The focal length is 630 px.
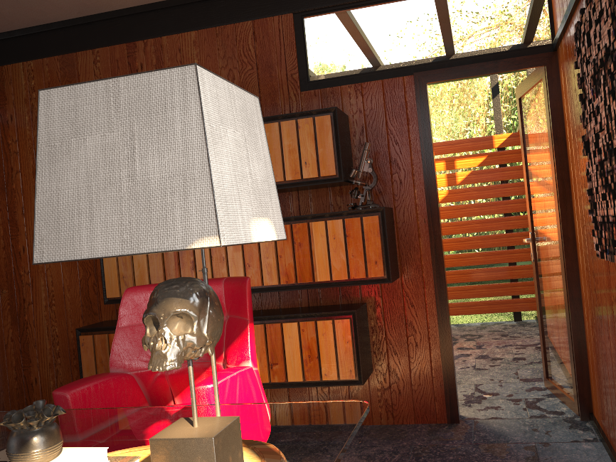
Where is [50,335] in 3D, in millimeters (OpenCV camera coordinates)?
(-1639, 663, 4078)

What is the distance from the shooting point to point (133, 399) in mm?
2472

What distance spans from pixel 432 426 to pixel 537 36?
84.9 inches

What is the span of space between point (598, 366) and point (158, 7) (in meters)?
3.13

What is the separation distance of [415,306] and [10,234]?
2.64 meters

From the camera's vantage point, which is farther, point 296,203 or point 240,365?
point 296,203

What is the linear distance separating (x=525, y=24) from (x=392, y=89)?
0.77m

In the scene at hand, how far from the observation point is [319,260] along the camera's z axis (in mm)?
3269

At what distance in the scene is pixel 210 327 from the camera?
1.10 m

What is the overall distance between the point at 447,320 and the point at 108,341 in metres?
1.90

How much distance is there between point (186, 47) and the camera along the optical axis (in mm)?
3794

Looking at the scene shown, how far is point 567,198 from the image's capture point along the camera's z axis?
10.6 feet

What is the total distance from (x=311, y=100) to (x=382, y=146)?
1.60 ft

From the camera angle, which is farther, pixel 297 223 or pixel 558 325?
pixel 558 325

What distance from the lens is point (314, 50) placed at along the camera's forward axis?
11.8ft

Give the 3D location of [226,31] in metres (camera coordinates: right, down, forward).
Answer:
(-0.48, -1.17, 3.72)

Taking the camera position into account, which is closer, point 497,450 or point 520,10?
point 497,450

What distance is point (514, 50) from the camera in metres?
3.30

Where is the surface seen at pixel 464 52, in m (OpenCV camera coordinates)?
(0.85, -0.97, 3.39)

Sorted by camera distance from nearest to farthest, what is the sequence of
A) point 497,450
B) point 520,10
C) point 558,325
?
1. point 497,450
2. point 520,10
3. point 558,325

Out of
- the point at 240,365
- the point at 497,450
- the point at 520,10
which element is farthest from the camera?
the point at 520,10

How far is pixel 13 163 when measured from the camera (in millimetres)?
4127

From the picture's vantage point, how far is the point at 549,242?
357 centimetres
